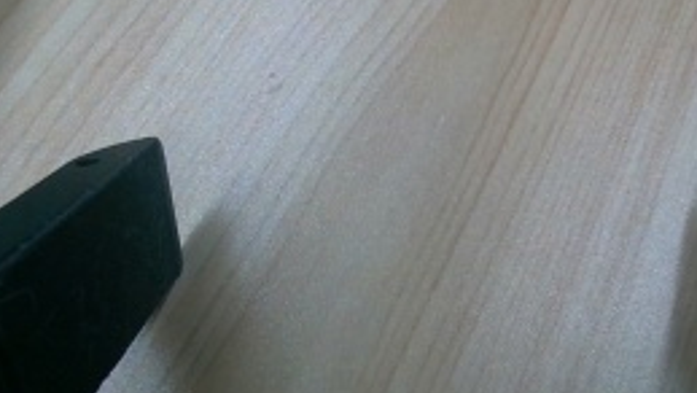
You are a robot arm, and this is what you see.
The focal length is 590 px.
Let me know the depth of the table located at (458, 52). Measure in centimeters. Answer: It's roughly 10.9 centimeters from the lens.
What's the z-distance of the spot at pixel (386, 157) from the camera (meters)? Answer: Its depth is about 0.103 meters.
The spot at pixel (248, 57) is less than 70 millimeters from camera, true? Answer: no
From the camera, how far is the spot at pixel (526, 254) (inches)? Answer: 3.7 inches, roughly.
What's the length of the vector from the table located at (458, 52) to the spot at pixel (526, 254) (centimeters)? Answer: They're about 4.1 centimeters apart.
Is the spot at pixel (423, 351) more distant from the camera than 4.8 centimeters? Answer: yes
